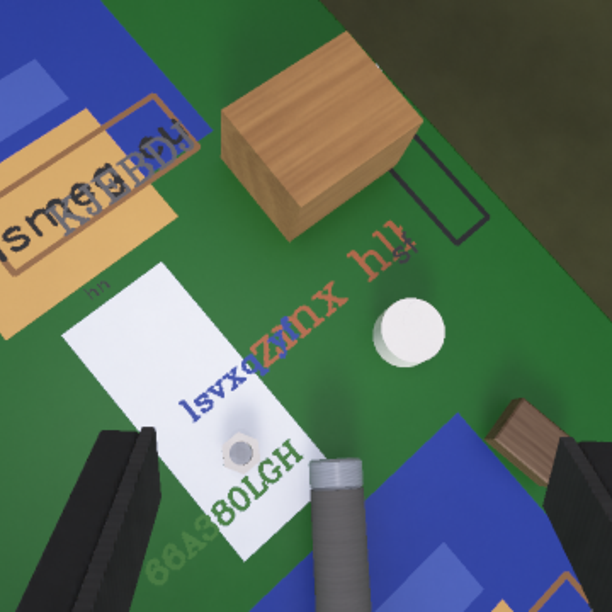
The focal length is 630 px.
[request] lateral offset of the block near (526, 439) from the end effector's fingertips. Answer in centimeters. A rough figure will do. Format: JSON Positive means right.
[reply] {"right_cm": 7}
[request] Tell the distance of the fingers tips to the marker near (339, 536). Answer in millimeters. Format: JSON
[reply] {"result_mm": 127}
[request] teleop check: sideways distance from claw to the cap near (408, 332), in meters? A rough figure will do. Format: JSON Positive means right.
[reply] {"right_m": 0.03}
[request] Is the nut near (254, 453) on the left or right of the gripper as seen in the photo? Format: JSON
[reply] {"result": "left"}
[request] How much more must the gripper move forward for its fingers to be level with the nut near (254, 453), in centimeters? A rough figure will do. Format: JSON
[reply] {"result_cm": 11}
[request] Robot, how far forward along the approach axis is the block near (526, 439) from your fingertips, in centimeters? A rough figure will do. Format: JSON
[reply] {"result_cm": 12}
